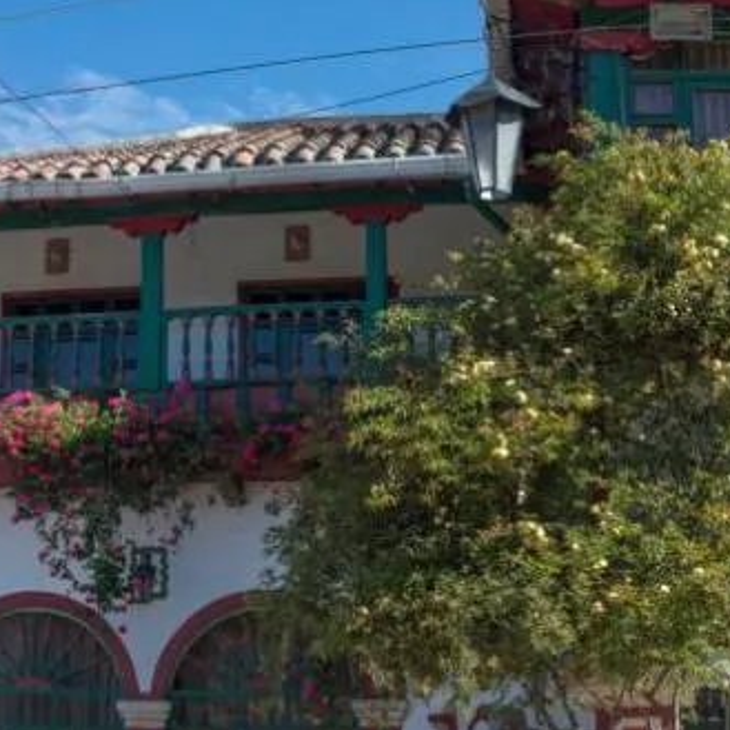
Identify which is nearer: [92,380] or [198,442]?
[198,442]

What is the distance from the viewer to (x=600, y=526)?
6819 millimetres

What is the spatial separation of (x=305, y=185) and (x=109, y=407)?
2.25 metres

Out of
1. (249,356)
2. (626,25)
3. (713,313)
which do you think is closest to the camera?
(713,313)

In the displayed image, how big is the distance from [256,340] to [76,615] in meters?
3.06

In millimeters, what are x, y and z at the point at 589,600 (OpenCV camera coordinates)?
(1021, 1071, 6584)

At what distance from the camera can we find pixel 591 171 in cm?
807

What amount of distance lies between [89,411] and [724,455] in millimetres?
5169

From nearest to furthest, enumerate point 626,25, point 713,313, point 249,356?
point 713,313 → point 626,25 → point 249,356

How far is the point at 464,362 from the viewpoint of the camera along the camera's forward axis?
7457 millimetres

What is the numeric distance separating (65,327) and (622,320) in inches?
285

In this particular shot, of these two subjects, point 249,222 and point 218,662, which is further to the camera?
point 249,222

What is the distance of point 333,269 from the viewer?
13.5m

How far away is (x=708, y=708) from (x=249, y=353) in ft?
15.5

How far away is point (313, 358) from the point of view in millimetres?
12459

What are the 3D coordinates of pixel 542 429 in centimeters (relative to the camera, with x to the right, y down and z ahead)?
(86, 31, 708)

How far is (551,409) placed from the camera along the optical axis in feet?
23.7

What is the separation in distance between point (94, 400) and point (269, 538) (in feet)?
9.16

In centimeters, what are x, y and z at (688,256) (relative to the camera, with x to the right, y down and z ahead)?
(162, -54, 731)

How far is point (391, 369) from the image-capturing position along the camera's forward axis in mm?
8066

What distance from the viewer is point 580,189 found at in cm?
810

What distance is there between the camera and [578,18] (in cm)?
1010

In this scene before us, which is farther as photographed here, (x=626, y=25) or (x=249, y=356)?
(x=249, y=356)
